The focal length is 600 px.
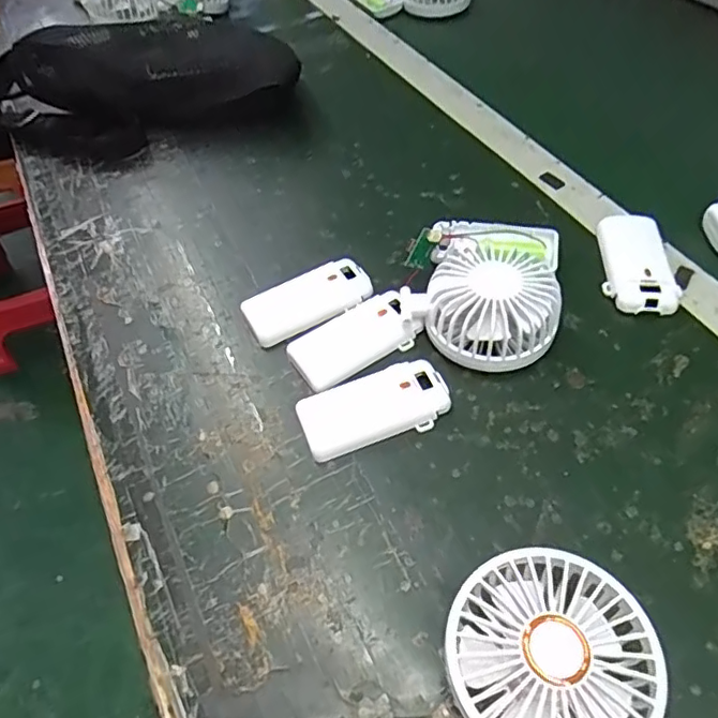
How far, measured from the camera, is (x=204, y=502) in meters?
0.351

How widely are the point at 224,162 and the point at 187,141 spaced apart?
56 millimetres

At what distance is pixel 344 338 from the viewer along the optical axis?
40.8 cm

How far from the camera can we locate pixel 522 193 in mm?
513

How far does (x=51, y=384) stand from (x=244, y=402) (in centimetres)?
120.3

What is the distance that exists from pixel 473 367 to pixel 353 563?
146 millimetres

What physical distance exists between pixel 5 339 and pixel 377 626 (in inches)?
53.41

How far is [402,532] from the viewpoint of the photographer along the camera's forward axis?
1.091 ft

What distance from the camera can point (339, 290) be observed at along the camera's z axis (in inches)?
17.09

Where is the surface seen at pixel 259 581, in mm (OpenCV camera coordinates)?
(-53, 119, 320)

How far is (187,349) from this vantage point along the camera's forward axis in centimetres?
42.7

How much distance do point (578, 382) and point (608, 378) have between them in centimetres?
2.0

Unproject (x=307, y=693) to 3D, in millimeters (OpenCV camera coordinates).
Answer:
(-25, 159, 285)

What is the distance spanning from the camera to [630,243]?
1.474 ft

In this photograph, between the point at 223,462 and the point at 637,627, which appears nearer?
the point at 637,627

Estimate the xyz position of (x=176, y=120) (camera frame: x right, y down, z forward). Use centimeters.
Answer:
(-18.2, -23.8, 59.8)

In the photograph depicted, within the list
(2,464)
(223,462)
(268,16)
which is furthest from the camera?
(2,464)

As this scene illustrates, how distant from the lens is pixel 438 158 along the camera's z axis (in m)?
0.551

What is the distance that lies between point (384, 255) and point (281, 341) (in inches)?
4.60

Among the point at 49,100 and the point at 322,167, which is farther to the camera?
the point at 49,100

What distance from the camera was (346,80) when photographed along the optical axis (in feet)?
2.194

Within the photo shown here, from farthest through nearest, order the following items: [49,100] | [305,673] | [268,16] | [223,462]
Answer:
1. [268,16]
2. [49,100]
3. [223,462]
4. [305,673]

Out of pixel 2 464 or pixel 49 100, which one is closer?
pixel 49 100
